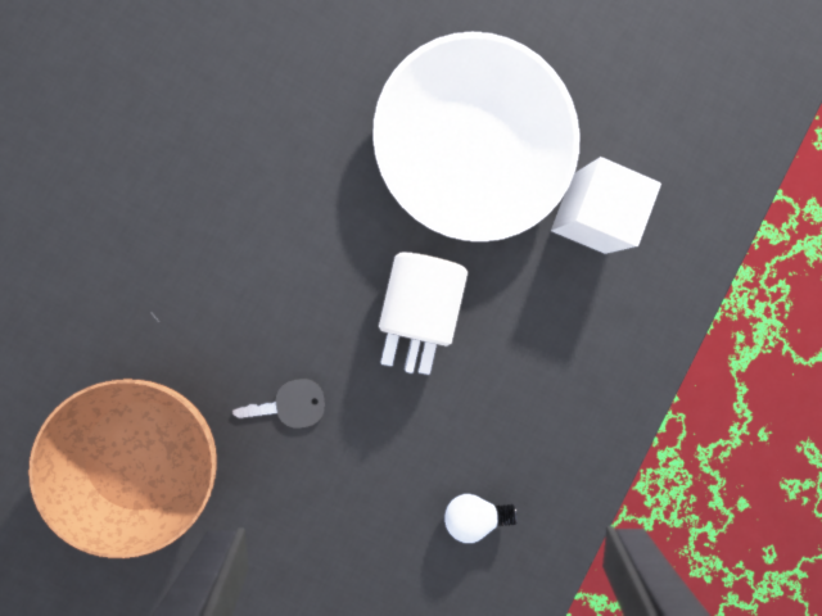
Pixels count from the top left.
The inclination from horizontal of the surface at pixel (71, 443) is 52 degrees.
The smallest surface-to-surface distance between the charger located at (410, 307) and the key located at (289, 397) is 3.7 centimetres.
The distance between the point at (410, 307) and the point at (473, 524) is 12.5 centimetres.
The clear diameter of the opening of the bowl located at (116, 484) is 8.6 centimetres.
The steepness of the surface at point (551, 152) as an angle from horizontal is 45 degrees.
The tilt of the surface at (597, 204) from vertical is 90 degrees.
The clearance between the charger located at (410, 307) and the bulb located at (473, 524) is 7.2 centimetres.
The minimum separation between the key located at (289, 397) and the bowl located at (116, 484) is 1.9 centimetres.
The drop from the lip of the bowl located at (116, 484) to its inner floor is 3.0 centimetres.
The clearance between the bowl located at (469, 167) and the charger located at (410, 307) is 1.5 centimetres.
